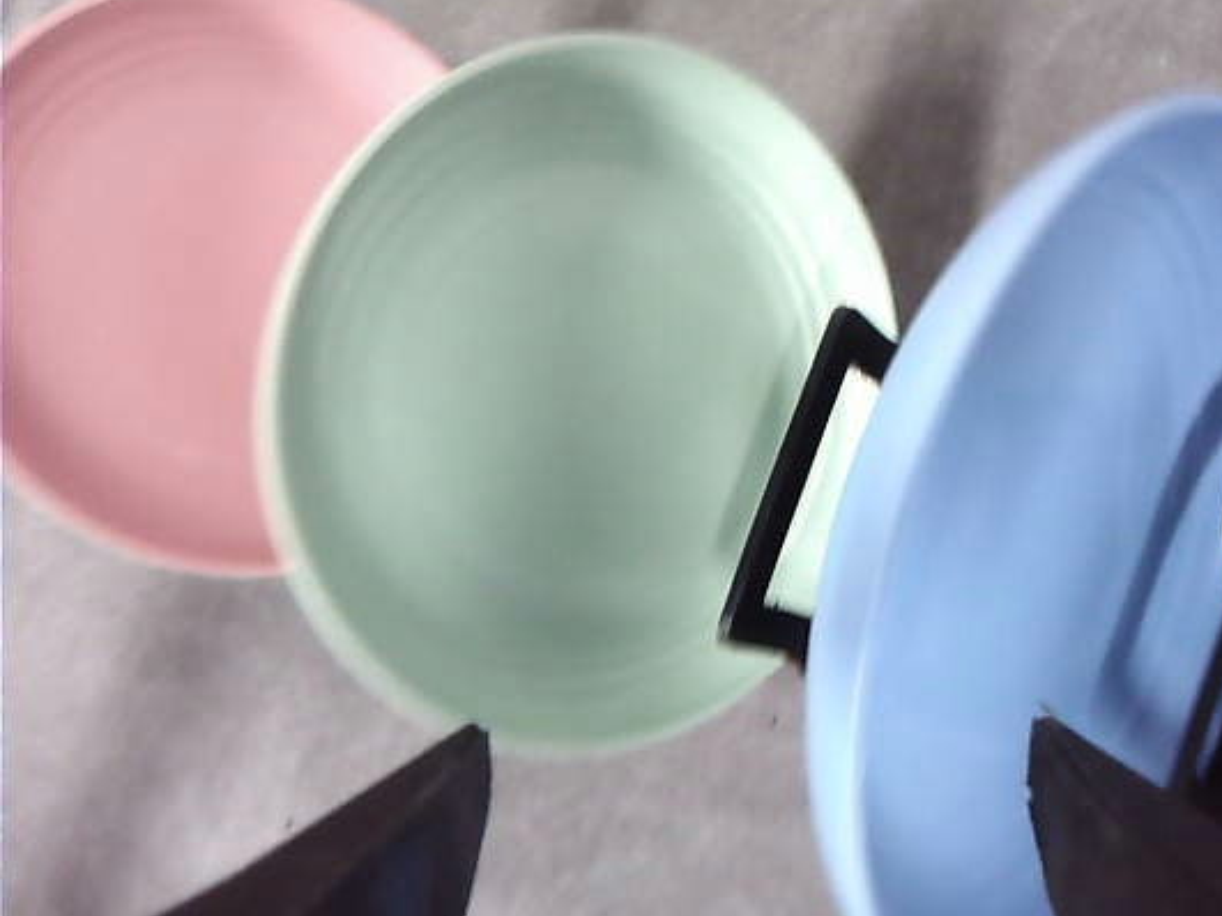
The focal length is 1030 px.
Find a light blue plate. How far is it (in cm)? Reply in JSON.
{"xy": [1091, 406], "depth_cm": 22.9}
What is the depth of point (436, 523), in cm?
29.0
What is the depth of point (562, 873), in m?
0.387
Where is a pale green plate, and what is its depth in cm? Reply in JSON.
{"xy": [560, 291], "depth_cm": 30.3}
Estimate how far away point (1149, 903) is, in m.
0.090
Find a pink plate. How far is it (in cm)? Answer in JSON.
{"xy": [187, 109], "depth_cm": 35.2}
